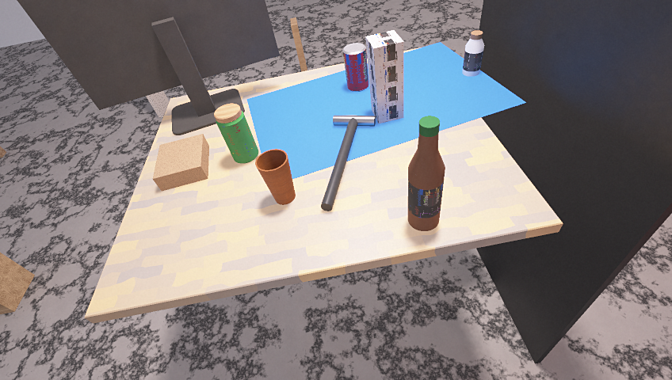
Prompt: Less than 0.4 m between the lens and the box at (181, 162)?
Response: No

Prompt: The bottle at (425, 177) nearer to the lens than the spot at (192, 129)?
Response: Yes

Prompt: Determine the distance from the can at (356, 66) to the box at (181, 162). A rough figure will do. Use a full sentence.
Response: In the real scene, the can at (356, 66) and the box at (181, 162) are separated by 0.53 m, point to point.

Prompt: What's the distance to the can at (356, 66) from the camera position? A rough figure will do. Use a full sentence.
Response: The camera's distance to the can at (356, 66) comes out to 0.97 m.

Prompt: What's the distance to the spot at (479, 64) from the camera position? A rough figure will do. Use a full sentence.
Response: The spot at (479, 64) has a depth from the camera of 0.97 m.

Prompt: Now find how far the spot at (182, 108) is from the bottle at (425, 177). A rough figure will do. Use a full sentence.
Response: Between the bottle at (425, 177) and the spot at (182, 108), the distance is 0.86 m.

